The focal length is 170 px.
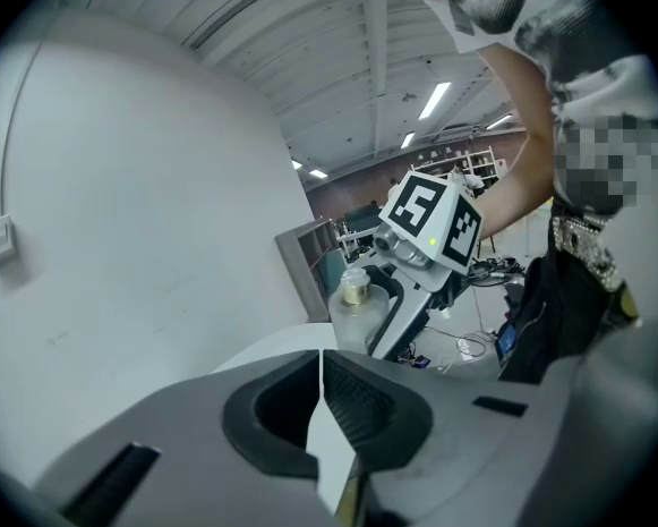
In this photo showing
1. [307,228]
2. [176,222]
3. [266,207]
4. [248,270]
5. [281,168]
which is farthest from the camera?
[281,168]

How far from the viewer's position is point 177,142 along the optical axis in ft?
1.606

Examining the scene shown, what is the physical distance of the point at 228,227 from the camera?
2.363 ft

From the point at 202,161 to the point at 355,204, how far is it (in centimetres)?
439.5

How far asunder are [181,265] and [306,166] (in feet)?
14.398

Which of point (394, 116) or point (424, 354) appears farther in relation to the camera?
point (394, 116)

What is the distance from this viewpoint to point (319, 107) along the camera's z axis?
1.970 meters

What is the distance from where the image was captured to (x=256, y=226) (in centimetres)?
92.1

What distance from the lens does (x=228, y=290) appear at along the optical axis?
0.646 meters

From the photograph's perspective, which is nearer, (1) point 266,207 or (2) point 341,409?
(2) point 341,409

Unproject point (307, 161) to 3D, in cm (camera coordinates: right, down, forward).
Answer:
(-52.4, -260.5, 391.7)

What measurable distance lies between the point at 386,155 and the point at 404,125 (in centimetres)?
112.4

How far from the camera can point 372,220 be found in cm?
354.6

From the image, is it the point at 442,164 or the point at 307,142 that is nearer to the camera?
the point at 307,142

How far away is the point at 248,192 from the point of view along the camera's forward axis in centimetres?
91.0

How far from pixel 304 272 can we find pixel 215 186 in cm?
71.7

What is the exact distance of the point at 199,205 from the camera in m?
0.589

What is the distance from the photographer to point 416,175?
0.148 m

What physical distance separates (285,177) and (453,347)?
2167 millimetres

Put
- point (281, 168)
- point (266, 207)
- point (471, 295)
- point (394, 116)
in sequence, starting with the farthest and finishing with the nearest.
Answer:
1. point (394, 116)
2. point (471, 295)
3. point (281, 168)
4. point (266, 207)

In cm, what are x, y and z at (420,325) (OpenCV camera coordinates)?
(8.9, 6.0, 15.0)

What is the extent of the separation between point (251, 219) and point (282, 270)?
370 mm

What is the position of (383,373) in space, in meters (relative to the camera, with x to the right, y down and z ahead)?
(0.026, 0.052, 0.072)
